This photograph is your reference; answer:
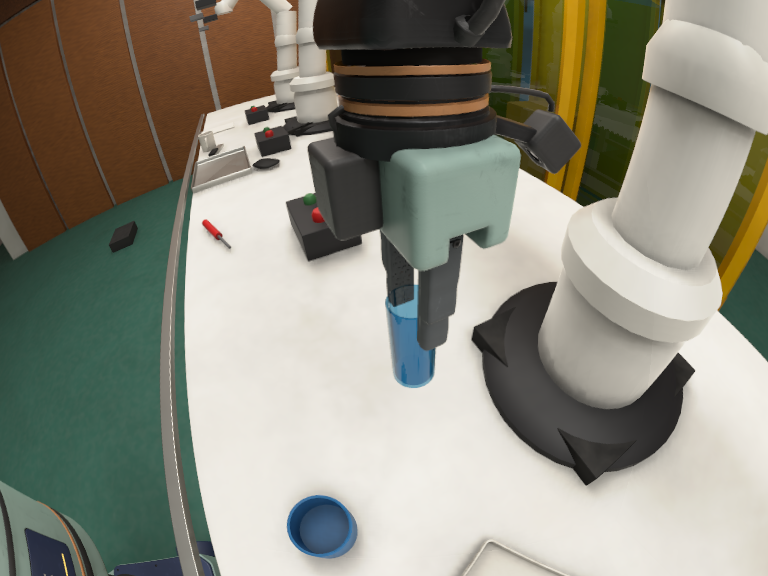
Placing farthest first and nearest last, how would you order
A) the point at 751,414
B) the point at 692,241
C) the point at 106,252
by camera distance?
the point at 106,252 > the point at 751,414 > the point at 692,241

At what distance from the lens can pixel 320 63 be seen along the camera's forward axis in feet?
4.396

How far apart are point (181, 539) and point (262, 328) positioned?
0.391 meters

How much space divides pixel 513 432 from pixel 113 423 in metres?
1.744

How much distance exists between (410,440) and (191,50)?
394.7 cm

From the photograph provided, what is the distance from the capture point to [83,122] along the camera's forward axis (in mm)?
2428

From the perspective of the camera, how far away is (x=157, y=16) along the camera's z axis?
7.022 ft

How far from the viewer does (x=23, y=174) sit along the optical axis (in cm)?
222.5

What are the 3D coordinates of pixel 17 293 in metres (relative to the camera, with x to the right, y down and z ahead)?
(-3.760, 0.056, 2.085)

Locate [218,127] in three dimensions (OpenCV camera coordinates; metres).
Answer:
(-1.043, -1.011, 1.835)

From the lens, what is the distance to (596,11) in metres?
0.888

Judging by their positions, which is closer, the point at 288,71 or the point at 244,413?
the point at 244,413

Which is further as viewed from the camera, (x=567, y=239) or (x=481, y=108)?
(x=567, y=239)

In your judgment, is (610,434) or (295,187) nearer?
(610,434)

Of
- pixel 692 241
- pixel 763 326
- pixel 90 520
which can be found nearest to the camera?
pixel 692 241

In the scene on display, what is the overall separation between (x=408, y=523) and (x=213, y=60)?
4.008 meters

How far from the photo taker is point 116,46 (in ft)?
6.919

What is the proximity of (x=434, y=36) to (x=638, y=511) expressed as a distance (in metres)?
0.550

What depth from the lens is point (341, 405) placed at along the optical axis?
48.4 cm

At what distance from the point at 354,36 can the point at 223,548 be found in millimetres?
516

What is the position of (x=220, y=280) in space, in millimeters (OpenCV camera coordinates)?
(-368, -17, 716)

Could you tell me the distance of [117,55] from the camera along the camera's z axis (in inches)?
85.64

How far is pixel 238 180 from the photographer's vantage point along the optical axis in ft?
3.713
